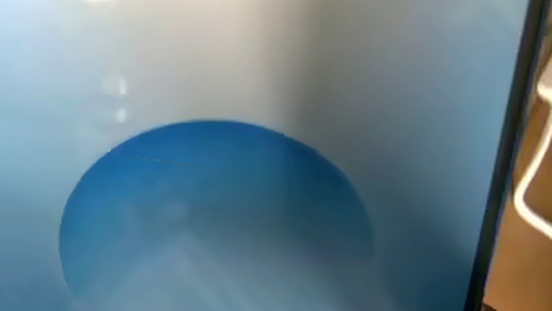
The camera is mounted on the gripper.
* **the phone near [218, 149] vs the point at [504, 261] closest:** The phone near [218, 149]
* **the point at [408, 85] z-depth:** 7.4 centimetres
* **nearer the camera, the point at [549, 241] or the point at [201, 8]:** The point at [201, 8]
* **the point at [136, 275] depth (from camera):** 8.4 centimetres
* **3D distance between the point at [417, 91] and the phone near [218, 149]:** 2.6 centimetres
* **measured distance the point at [504, 261] to the point at [408, 85]:** 64.1 centimetres
